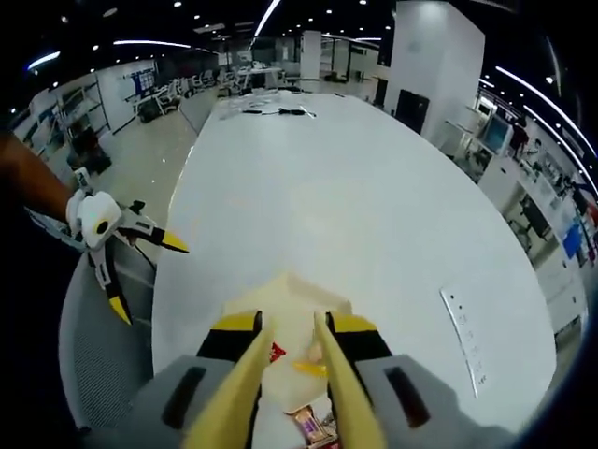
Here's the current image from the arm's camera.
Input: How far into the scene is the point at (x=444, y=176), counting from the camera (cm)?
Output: 61.6 cm
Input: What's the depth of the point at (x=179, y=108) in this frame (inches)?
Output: 29.2 in
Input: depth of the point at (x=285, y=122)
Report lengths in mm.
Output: 858 mm
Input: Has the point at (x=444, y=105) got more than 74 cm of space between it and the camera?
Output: yes
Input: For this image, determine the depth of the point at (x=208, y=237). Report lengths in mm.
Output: 404 mm
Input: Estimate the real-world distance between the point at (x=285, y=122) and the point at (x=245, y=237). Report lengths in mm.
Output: 695 mm
